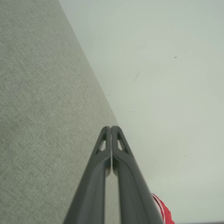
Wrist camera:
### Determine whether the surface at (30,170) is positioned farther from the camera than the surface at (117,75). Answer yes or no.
No

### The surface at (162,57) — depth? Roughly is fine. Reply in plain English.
Relative to the camera, the surface at (162,57) sits at a depth of 46cm.

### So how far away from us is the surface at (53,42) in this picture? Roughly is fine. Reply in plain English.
The surface at (53,42) has a depth from the camera of 23cm.

